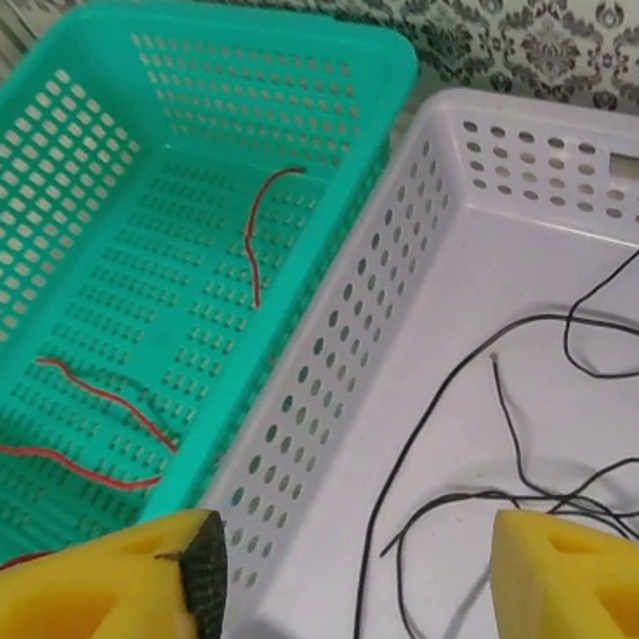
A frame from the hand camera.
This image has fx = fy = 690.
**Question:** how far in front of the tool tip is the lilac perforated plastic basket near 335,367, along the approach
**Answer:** 8 inches

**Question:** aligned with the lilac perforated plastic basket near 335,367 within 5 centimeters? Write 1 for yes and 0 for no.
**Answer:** 0

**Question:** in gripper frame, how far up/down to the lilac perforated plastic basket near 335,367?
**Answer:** down by 4 inches

